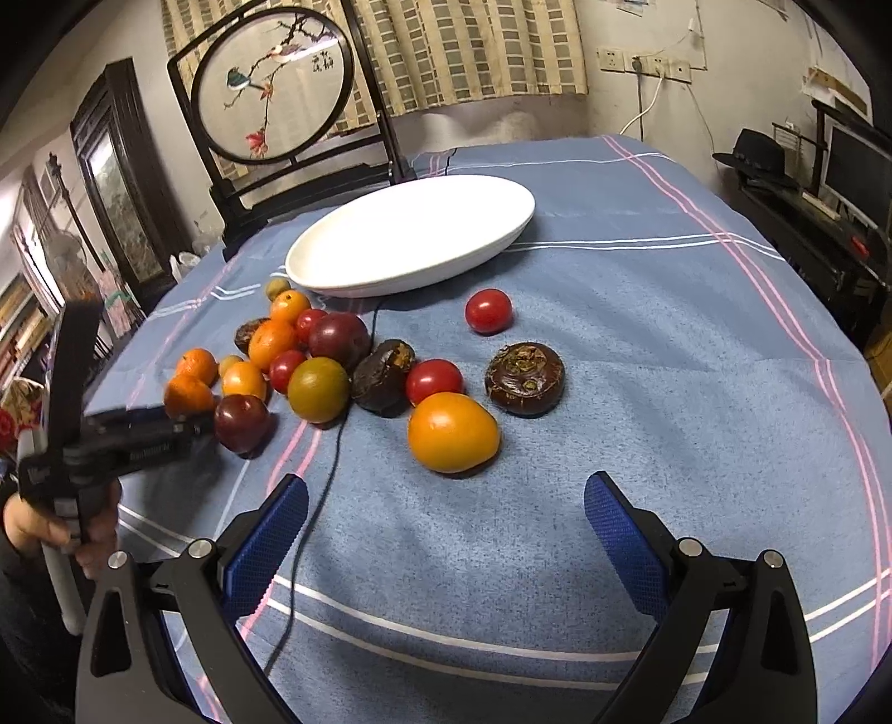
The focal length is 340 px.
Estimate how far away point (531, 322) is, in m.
0.218
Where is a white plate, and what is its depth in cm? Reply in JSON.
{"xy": [413, 235], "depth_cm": 34.1}
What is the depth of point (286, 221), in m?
0.530
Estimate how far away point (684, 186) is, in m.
0.311
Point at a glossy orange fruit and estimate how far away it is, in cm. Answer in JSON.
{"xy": [453, 433], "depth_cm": 14.3}
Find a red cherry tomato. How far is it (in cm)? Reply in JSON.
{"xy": [432, 375], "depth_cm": 17.3}
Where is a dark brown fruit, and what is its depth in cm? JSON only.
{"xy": [524, 375], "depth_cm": 16.9}
